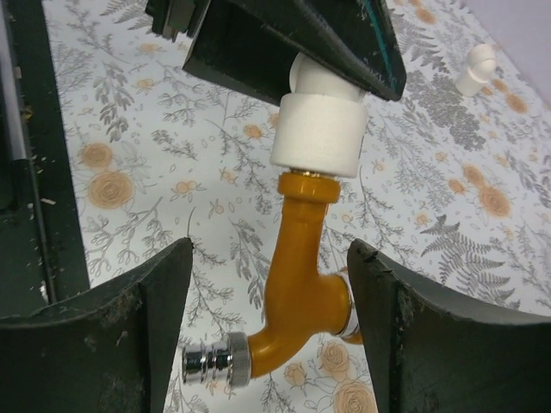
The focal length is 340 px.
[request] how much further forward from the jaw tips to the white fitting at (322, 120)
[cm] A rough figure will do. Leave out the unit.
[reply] 2
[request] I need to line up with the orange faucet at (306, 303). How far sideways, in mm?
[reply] 15 right
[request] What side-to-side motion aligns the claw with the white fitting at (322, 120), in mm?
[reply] 20 right
